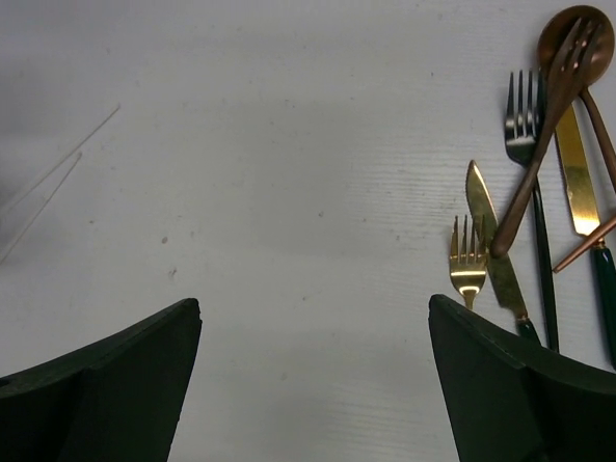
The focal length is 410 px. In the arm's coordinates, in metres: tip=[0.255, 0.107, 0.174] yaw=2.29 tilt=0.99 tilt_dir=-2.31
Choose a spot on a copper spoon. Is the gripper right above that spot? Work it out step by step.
Copper spoon: at (569, 16)
Spot straight below the gripper: (360, 300)
Offset right in the image ~ 0.145 m
Offset up in the image ~ 0.183 m
Image right, in the arm's axes = (cos(yaw), sin(yaw)) = (cos(2.29), sin(2.29)) = (-0.659, 0.752)
Image up, in the arm's axes = (-sin(yaw), cos(yaw)) = (-0.752, -0.659)
Move = offset right * image right + offset up * image up = 0.145 * (-0.659, 0.752) + 0.183 * (-0.752, -0.659) = (-0.233, -0.012) m
Goal = tip + move = (0.255, 0.107) + (-0.233, -0.012) = (0.022, 0.095) m
Length of the move = sqrt((-0.233)**2 + (-0.012)**2) = 0.233 m
Lined up (within 0.02 m)? 0.233 >= 0.02, so no
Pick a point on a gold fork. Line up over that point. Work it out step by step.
Gold fork: at (467, 264)
Spot straight below the gripper: (360, 300)
Offset right in the image ~ 0.076 m
Offset up in the image ~ 0.023 m
Image right, in the arm's axes = (cos(yaw), sin(yaw)) = (cos(2.29), sin(2.29)) = (-0.659, 0.752)
Image up, in the arm's axes = (-sin(yaw), cos(yaw)) = (-0.752, -0.659)
Move = offset right * image right + offset up * image up = 0.076 * (-0.659, 0.752) + 0.023 * (-0.752, -0.659) = (-0.067, 0.042) m
Goal = tip + move = (0.255, 0.107) + (-0.067, 0.042) = (0.188, 0.149) m
Length of the move = sqrt((-0.067)**2 + 0.042**2) = 0.079 m
Lined up before moving (within 0.02 m)? 0.079 >= 0.02, so no
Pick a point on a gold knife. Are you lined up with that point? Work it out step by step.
Gold knife: at (569, 142)
Spot straight below the gripper: (360, 300)
Offset right in the image ~ 0.146 m
Offset up in the image ~ 0.103 m
Image right, in the arm's axes = (cos(yaw), sin(yaw)) = (cos(2.29), sin(2.29)) = (-0.659, 0.752)
Image up, in the arm's axes = (-sin(yaw), cos(yaw)) = (-0.752, -0.659)
Move = offset right * image right + offset up * image up = 0.146 * (-0.659, 0.752) + 0.103 * (-0.752, -0.659) = (-0.174, 0.042) m
Goal = tip + move = (0.255, 0.107) + (-0.174, 0.042) = (0.081, 0.149) m
Length of the move = sqrt((-0.174)**2 + 0.042**2) = 0.179 m
Lined up (within 0.02 m)? 0.179 >= 0.02, so no
